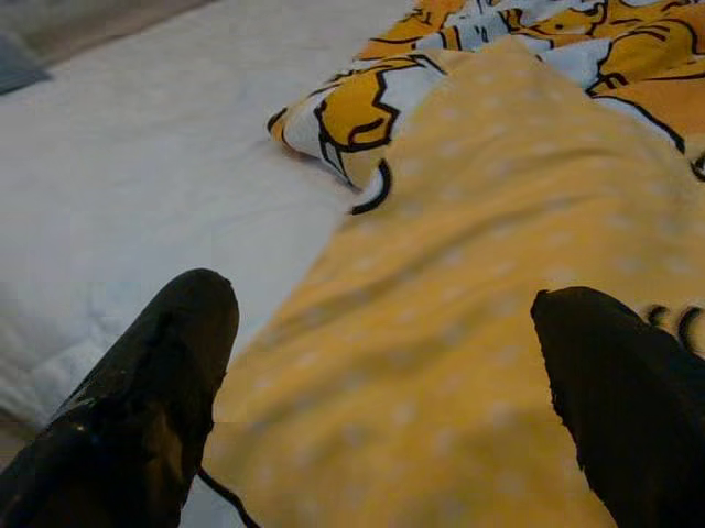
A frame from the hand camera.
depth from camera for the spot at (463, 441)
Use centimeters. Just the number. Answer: 18.1
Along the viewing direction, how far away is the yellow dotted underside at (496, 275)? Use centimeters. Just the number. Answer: 21.7
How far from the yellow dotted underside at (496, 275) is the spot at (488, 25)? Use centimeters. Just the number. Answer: 49.4
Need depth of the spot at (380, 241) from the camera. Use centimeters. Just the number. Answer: 25.9
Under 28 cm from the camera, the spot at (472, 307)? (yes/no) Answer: yes
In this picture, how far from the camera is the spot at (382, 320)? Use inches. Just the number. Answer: 9.2
